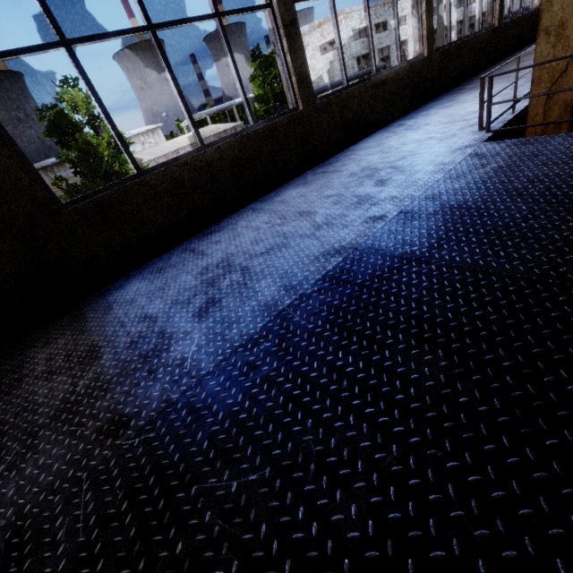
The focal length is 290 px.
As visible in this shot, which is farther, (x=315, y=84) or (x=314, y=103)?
(x=315, y=84)

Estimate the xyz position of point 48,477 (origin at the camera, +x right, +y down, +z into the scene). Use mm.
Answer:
(-1193, 959, 1438)

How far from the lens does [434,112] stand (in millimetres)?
5711

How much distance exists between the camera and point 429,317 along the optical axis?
1.50 metres

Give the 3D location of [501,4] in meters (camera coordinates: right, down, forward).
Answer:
(6.07, -7.93, 8.07)

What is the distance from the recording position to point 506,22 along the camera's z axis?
27.9 ft

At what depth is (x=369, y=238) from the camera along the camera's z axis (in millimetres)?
2389

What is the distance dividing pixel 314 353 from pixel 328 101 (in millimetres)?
4954

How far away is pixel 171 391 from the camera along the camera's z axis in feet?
5.44

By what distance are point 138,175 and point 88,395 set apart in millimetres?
2641

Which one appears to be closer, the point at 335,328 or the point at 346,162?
the point at 335,328

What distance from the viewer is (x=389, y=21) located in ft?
121

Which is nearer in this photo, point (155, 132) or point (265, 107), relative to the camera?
point (265, 107)

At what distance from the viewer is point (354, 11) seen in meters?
32.8

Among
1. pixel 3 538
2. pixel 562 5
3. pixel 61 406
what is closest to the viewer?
pixel 3 538

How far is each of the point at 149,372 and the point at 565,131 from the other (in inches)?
218

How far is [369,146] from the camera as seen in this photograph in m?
5.10

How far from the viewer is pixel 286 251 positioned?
270 centimetres

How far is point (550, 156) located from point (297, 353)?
2941 millimetres

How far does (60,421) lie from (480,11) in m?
12.0

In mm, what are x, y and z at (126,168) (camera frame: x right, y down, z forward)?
(-10232, -7538, 18344)

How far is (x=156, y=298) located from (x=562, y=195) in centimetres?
336

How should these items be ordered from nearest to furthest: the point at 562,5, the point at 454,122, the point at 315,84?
the point at 562,5 → the point at 454,122 → the point at 315,84
